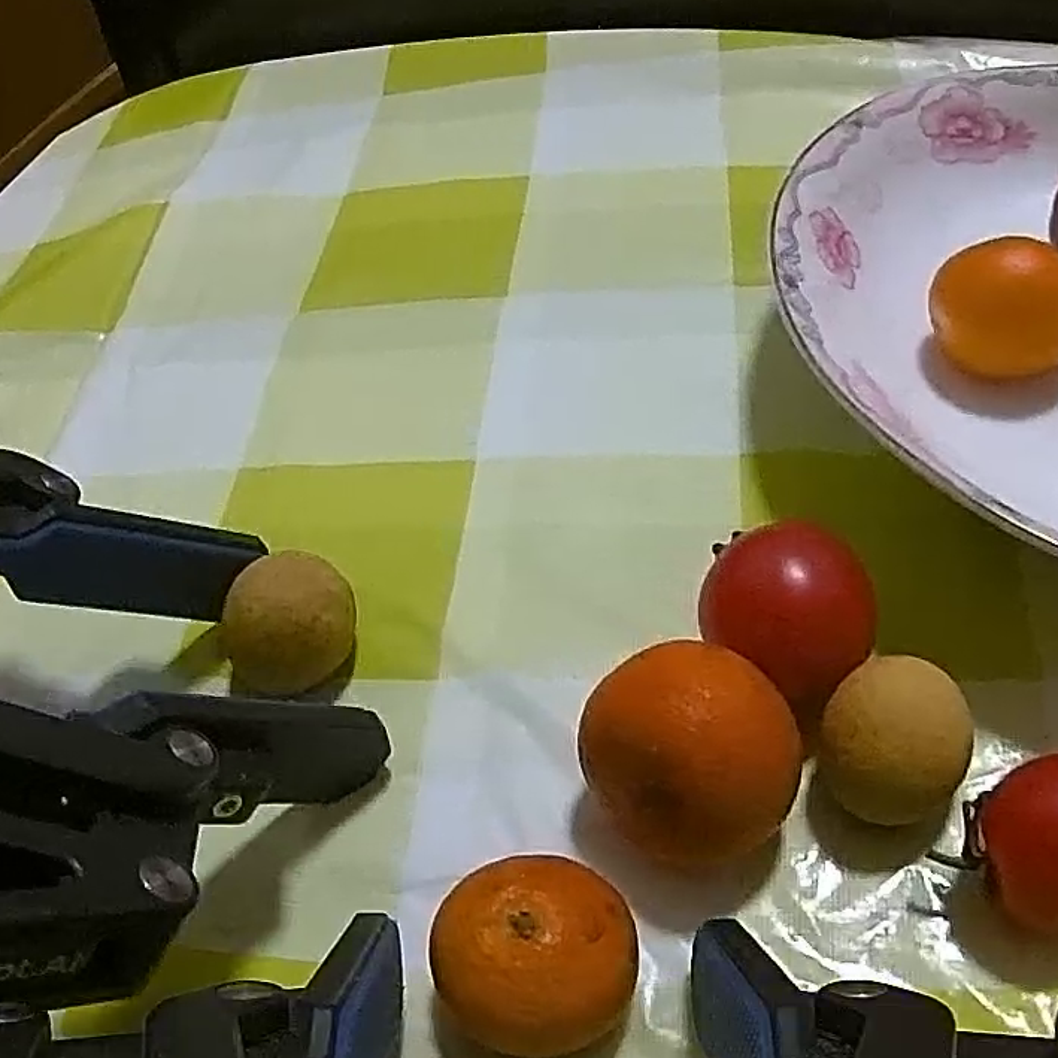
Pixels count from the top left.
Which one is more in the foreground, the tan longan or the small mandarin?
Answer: The small mandarin
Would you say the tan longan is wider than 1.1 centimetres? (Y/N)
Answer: Y
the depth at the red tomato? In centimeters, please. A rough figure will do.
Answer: Around 18 centimetres
